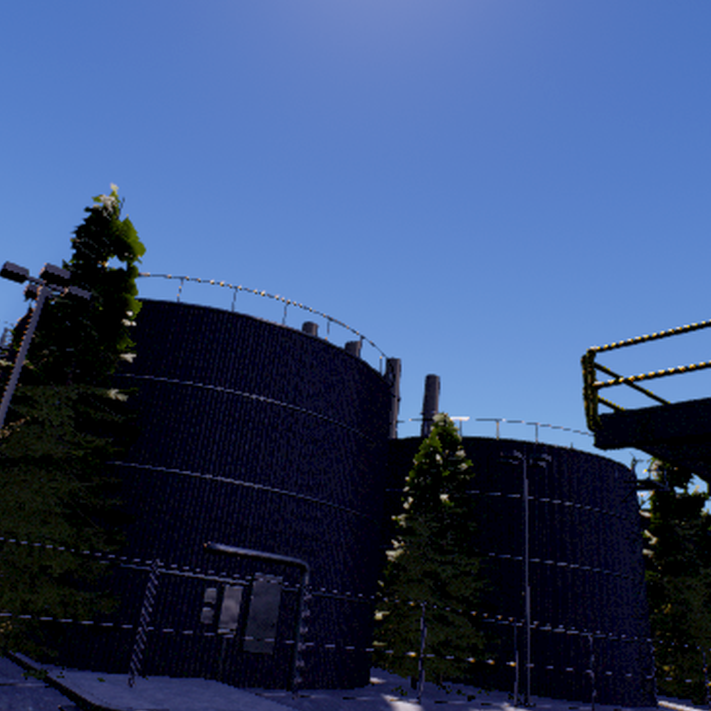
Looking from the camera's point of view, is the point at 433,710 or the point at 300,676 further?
the point at 433,710

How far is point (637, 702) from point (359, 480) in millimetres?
20259

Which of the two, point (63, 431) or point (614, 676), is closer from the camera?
point (63, 431)

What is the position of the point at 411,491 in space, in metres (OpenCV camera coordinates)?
(2.43, 6.19, 29.12)

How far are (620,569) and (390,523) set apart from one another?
40.7 feet

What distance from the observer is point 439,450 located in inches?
1186

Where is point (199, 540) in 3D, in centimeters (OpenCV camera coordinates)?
(-519, 605, 2051)

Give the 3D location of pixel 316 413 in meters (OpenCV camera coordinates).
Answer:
(-1.60, 2.24, 24.09)

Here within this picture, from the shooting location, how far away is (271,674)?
67.5 ft

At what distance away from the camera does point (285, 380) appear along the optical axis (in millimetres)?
23549

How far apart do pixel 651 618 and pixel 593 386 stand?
138 feet

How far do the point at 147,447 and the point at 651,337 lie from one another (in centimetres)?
1741

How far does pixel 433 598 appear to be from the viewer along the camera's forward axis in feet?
88.5

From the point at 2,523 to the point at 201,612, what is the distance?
7.03 meters

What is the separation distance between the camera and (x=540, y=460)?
2963 centimetres

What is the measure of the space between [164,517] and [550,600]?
70.4ft

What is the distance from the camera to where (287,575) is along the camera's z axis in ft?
71.3

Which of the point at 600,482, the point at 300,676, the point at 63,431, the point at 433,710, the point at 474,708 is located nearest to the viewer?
the point at 63,431

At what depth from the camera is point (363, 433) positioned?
1033 inches

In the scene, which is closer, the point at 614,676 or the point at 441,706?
the point at 441,706

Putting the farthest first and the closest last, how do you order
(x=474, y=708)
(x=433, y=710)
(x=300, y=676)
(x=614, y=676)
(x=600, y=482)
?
(x=600, y=482)
(x=614, y=676)
(x=474, y=708)
(x=433, y=710)
(x=300, y=676)

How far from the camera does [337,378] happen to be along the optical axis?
25.3 m

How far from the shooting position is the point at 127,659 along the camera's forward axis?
1886cm
